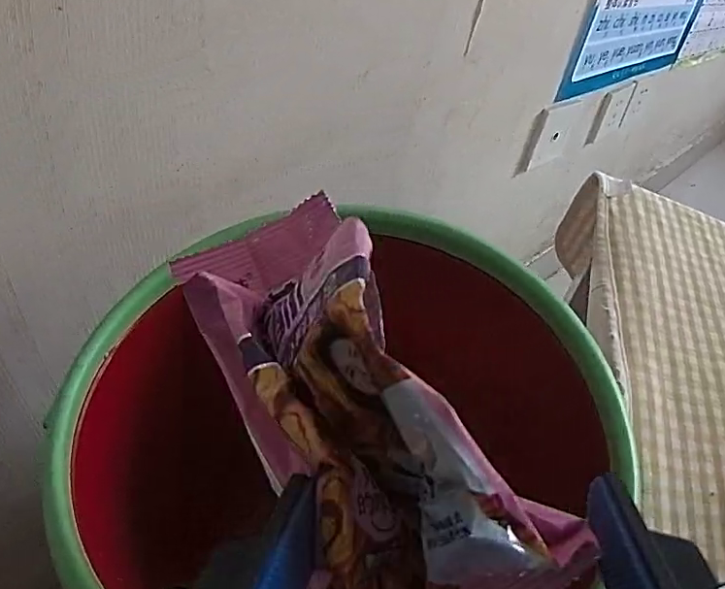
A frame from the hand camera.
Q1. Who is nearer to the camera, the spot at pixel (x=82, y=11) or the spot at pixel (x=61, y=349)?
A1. The spot at pixel (x=82, y=11).

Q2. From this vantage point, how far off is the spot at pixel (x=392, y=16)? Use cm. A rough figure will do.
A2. 38 cm.

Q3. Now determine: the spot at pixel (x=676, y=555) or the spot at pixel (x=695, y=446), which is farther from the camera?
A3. The spot at pixel (x=695, y=446).

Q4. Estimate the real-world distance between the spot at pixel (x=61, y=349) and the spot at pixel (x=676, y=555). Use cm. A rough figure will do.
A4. 36 cm.

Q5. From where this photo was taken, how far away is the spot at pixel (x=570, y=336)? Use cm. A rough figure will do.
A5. 27 cm.

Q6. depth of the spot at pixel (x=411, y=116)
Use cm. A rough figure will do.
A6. 47 cm.

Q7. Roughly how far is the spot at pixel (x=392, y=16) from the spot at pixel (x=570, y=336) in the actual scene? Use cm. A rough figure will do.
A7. 25 cm.

